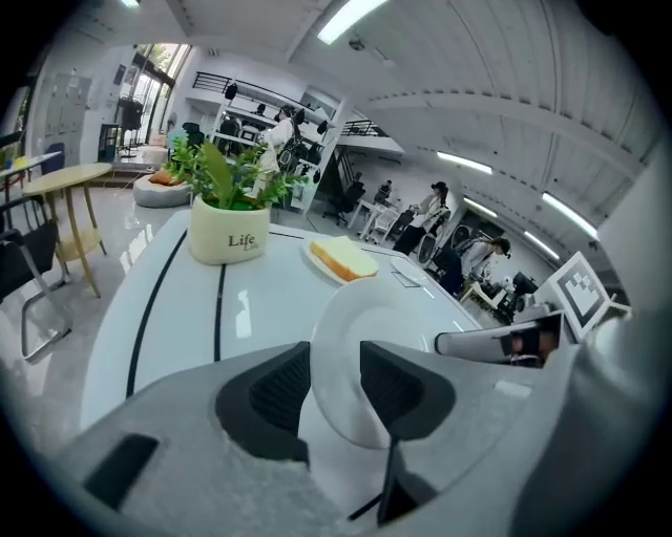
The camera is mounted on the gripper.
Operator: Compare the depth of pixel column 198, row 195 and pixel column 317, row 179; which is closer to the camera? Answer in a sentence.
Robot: Looking at pixel column 198, row 195 and pixel column 317, row 179, the camera sits closer to pixel column 198, row 195.
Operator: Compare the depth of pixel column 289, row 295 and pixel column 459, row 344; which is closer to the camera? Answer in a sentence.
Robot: Looking at pixel column 289, row 295 and pixel column 459, row 344, the camera sits closer to pixel column 459, row 344.
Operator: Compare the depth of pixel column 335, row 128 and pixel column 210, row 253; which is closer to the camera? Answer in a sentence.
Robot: Looking at pixel column 335, row 128 and pixel column 210, row 253, the camera sits closer to pixel column 210, row 253.
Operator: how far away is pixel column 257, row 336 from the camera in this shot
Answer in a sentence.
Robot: Pixel column 257, row 336 lies at roughly 0.146 m from the camera.
